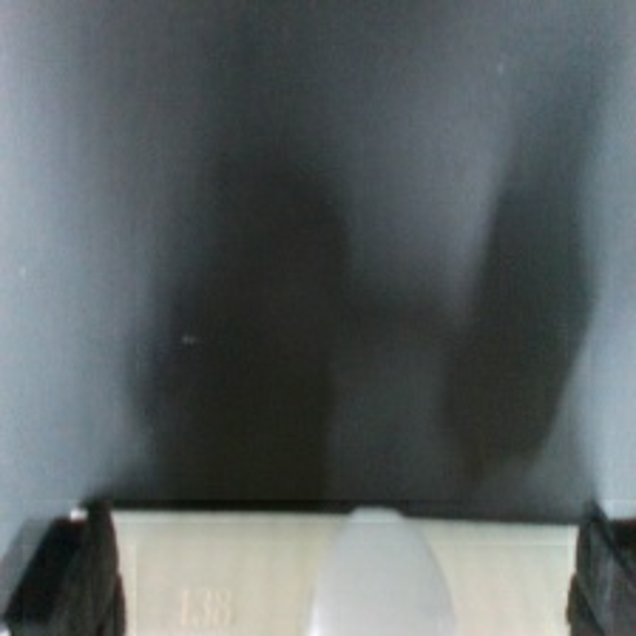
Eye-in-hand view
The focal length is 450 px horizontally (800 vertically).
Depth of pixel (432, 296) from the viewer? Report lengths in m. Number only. 0.083
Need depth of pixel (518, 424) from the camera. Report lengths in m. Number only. 0.095
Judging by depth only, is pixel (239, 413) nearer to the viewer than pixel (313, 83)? no
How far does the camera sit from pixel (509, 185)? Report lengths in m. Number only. 0.076
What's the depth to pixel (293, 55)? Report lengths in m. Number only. 0.067
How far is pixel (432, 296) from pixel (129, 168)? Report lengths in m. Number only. 0.054
